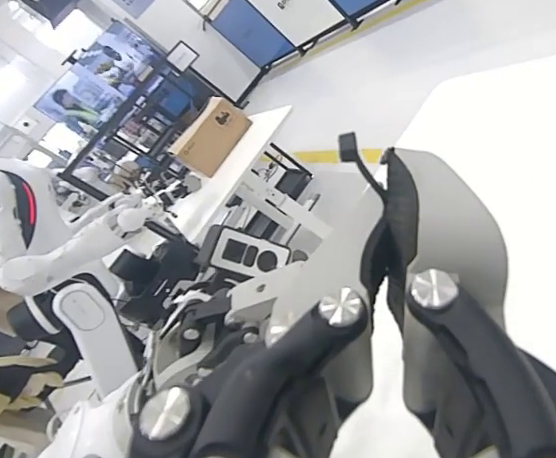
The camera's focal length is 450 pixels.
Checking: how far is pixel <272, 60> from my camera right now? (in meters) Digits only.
4.92

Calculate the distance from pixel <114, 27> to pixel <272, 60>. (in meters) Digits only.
1.44

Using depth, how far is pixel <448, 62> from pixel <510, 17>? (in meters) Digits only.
0.39

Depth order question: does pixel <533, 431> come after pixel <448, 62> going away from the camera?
No

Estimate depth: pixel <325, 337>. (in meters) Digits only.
0.08

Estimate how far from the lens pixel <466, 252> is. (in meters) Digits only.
0.09

